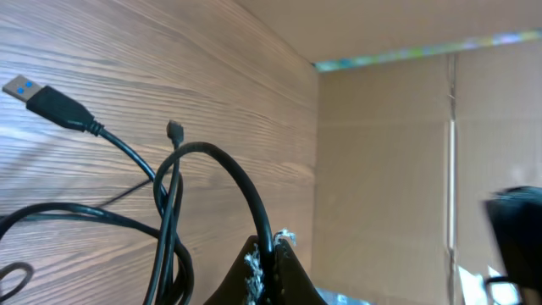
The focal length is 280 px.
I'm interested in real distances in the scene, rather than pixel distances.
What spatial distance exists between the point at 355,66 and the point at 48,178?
0.964 meters

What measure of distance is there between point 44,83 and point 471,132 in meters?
0.988

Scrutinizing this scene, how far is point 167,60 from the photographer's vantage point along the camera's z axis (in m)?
0.505

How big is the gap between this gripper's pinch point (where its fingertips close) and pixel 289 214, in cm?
80.7

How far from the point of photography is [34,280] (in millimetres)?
342

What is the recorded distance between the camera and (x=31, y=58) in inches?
13.40

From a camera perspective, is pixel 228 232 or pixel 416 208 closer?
pixel 228 232

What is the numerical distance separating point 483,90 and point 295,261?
97.2 cm

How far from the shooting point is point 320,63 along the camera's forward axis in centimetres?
104.7

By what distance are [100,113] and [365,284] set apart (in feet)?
2.987

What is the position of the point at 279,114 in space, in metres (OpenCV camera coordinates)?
(0.024, -0.116, 0.839)

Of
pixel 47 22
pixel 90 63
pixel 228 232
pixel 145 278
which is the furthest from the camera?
pixel 228 232

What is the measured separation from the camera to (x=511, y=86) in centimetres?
76.3

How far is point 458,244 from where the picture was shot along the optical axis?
78.7 cm

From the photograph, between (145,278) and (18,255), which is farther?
(145,278)

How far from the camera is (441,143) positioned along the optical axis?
0.839 metres

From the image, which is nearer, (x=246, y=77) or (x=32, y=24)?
(x=32, y=24)

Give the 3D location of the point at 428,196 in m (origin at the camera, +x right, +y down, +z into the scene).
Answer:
(0.484, 0.133, 0.842)

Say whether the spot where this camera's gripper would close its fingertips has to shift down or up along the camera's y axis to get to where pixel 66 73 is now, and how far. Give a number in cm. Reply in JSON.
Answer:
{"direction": "up", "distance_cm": 14.2}

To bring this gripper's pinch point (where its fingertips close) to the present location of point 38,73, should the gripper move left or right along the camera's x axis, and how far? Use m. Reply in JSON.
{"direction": "left", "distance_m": 0.295}

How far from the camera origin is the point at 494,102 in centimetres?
77.9

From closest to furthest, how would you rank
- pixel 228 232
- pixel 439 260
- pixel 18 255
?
pixel 18 255, pixel 228 232, pixel 439 260

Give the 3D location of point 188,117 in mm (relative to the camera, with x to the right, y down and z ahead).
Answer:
(-166, -70, 546)

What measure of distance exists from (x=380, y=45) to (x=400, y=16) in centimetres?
15.4

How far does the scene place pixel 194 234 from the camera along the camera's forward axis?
1.826ft

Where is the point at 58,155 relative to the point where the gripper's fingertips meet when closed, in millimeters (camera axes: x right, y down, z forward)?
(-284, -30, 268)

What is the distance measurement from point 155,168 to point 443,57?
904mm
